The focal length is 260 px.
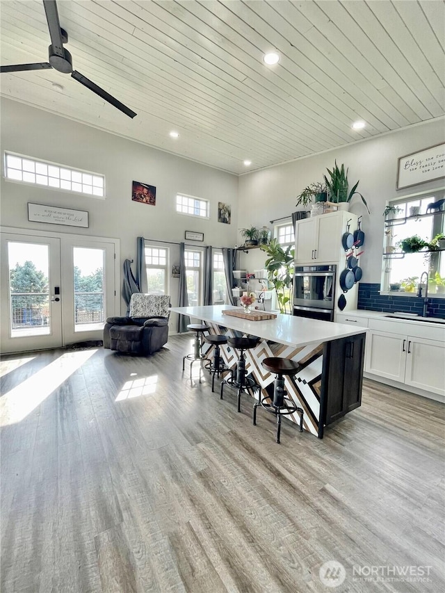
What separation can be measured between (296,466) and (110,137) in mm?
6233

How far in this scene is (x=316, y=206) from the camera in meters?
4.62

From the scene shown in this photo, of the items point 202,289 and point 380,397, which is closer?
point 380,397

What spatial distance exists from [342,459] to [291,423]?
0.58 meters

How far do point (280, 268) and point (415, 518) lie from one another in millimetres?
4625

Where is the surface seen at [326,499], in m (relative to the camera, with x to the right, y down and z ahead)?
(0.68, 1.33, 1.69)

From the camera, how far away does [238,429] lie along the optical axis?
96.3 inches

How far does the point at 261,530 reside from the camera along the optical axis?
1.47m

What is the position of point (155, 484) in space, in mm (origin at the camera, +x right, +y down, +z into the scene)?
(-460, 1291, 1773)

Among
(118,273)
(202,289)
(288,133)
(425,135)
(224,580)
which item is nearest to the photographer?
(224,580)

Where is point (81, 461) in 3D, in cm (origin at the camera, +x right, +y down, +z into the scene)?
(-109, 127, 199)

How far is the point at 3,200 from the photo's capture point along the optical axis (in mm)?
4340

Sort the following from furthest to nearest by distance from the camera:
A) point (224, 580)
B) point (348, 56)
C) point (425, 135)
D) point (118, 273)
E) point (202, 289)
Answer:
point (202, 289) > point (118, 273) > point (425, 135) > point (348, 56) > point (224, 580)

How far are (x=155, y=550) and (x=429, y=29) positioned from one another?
186 inches

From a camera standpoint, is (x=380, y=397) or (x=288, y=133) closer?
(x=380, y=397)

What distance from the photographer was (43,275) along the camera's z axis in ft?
15.6

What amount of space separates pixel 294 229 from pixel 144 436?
4.57m

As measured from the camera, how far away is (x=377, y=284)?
4.32 metres

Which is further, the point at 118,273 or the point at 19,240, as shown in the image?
the point at 118,273

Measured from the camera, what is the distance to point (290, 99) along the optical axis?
3686mm

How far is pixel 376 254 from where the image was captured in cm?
436

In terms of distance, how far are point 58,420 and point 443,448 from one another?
3.52 metres

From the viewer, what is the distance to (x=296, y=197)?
5691 mm
